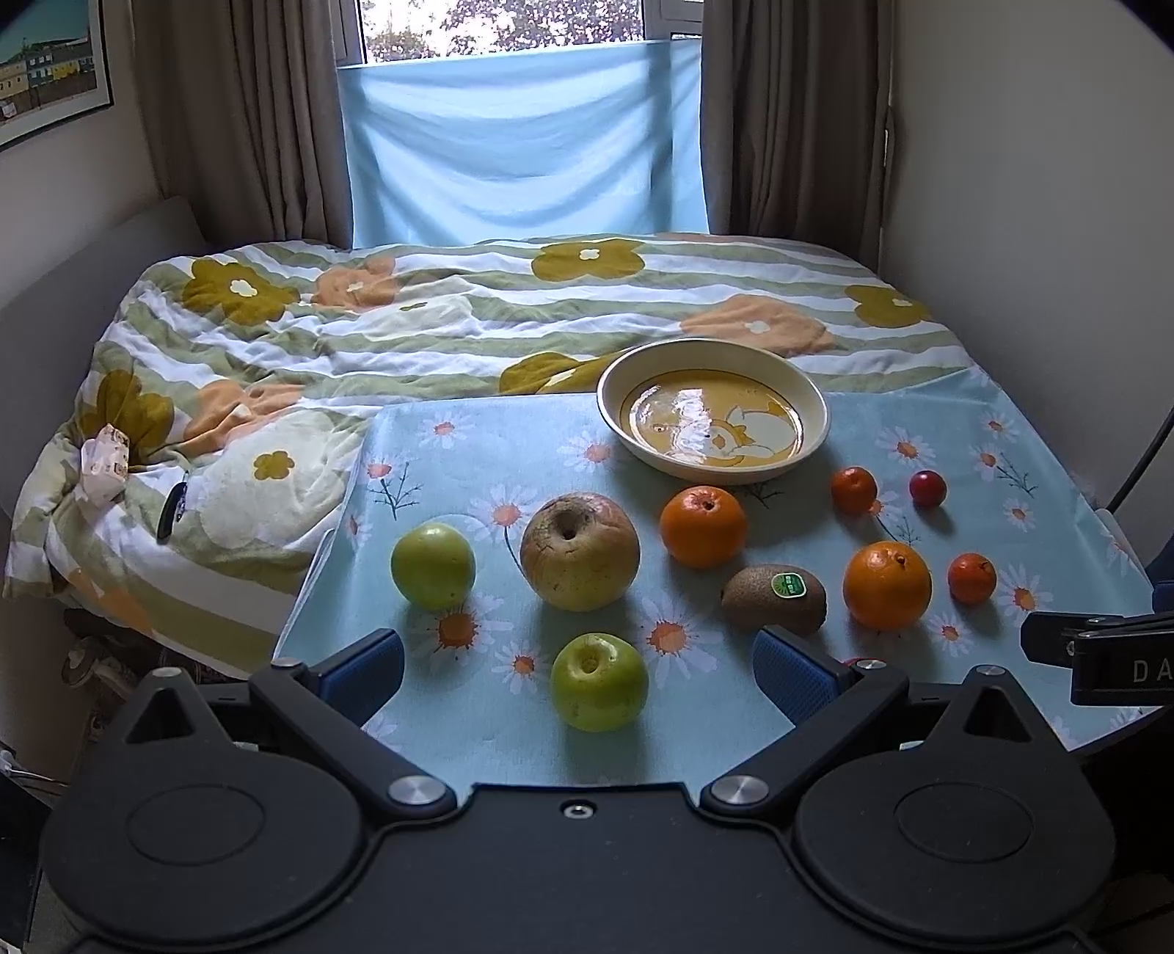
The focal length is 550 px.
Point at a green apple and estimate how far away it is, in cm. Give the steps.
Location: (599, 682)
Endpoints: (550, 683), (648, 683)
Size in the image = 648 − 550 = 98 px
True size ≈ 5.0 cm
Depth = focal length × true size / size in the image = 550 × 5.0 / 98 = 28.1 cm
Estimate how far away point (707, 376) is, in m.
0.512
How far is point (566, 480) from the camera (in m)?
0.432
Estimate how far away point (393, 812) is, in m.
0.058
